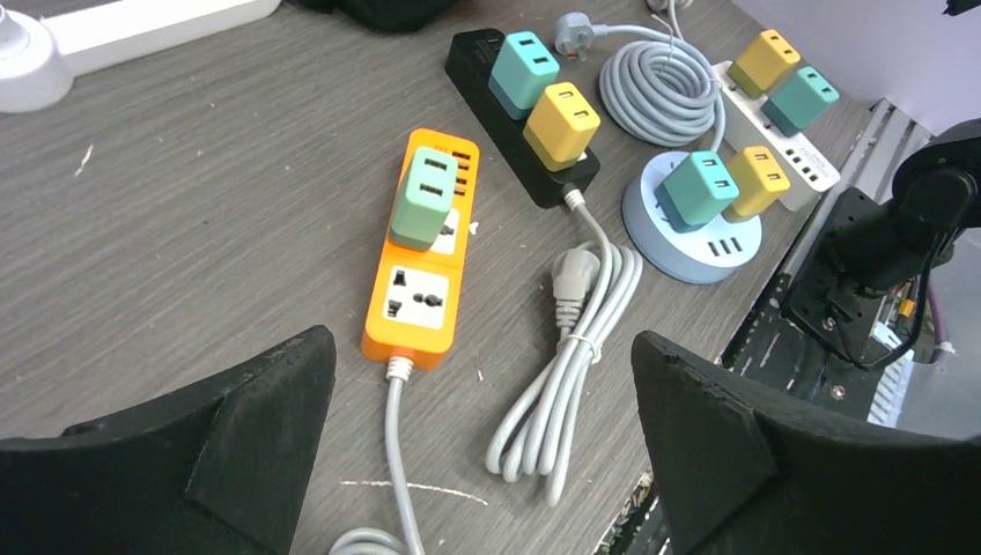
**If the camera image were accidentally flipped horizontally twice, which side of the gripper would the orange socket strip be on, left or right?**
left

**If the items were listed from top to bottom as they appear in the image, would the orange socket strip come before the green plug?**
no

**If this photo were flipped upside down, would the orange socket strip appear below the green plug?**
no

